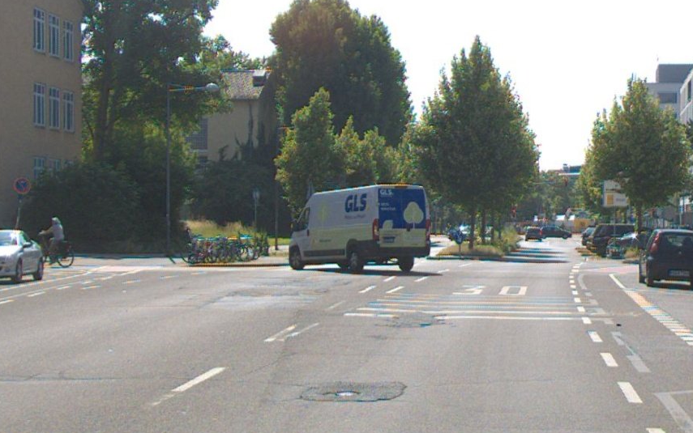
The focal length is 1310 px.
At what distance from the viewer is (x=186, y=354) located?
15.4 meters

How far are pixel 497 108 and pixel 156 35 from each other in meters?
21.5

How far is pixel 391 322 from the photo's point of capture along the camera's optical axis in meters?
19.9

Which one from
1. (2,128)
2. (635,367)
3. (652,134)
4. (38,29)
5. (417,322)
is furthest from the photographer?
(38,29)

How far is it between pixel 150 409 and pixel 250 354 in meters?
4.53

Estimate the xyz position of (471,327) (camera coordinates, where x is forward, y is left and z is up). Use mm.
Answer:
(19040, -1820, -1541)

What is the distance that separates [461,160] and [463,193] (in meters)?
1.56

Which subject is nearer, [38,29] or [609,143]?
[609,143]

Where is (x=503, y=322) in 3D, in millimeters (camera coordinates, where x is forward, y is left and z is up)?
(19907, -2402, -1549)

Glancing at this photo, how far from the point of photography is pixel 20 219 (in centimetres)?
6224

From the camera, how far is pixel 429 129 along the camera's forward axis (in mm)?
62236

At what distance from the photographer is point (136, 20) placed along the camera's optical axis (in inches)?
2914

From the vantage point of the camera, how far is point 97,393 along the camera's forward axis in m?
12.1

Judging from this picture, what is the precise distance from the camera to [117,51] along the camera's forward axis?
76.9m

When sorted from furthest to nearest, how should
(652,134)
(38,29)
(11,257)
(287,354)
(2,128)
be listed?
(38,29)
(2,128)
(652,134)
(11,257)
(287,354)

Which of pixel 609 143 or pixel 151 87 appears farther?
pixel 151 87

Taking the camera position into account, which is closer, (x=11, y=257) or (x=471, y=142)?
(x=11, y=257)

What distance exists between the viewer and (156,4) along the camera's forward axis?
7452 cm

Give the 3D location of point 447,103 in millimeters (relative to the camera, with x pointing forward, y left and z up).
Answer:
(61565, -4726, 5094)

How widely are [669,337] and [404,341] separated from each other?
3701 millimetres

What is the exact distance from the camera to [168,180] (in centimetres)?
6552

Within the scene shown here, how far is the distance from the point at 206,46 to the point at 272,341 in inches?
2422

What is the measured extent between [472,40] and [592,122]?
275 inches
